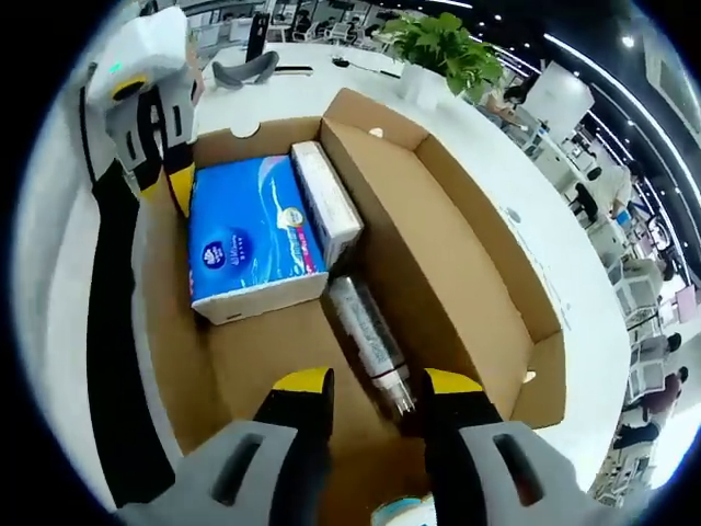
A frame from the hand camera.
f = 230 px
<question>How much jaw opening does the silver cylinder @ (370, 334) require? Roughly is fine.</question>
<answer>That'd be about 0.03 metres.</answer>
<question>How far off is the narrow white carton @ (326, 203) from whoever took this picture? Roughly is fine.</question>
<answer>About 0.17 metres from the camera.</answer>
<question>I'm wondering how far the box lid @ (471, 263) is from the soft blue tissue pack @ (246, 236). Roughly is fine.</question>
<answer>About 0.18 metres, straight-line.</answer>
